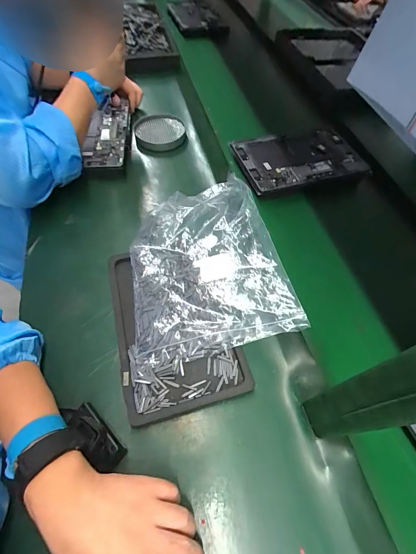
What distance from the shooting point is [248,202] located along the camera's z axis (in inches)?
18.97

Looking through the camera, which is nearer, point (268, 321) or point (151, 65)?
point (268, 321)

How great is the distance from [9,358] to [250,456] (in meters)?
0.29

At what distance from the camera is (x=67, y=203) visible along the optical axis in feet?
1.70

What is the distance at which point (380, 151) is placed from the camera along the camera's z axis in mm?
1011

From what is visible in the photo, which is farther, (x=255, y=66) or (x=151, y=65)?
(x=255, y=66)

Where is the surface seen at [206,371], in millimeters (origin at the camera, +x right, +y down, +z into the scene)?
(-3, 122, 373)

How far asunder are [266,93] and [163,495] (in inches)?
53.02

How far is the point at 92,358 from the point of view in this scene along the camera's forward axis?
1.258 feet

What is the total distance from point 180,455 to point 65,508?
0.13 meters

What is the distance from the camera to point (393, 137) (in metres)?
0.96

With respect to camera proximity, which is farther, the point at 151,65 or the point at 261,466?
the point at 151,65

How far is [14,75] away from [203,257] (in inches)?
17.88

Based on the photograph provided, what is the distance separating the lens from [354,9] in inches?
48.77

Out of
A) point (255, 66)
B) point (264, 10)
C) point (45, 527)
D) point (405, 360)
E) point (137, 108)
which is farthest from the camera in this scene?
point (264, 10)

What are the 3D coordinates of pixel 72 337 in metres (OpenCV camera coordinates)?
(-0.186, 0.083, 0.398)

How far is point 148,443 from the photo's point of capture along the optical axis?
341 mm

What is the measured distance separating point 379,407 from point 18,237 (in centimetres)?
72.8

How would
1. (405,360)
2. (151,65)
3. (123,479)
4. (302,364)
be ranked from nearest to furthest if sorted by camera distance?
(405,360) → (123,479) → (302,364) → (151,65)

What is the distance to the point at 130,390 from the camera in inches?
13.83

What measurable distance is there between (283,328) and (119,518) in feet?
0.84

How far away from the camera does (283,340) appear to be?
1.340ft

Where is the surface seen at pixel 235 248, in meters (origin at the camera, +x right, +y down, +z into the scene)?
(0.041, -0.044, 0.444)
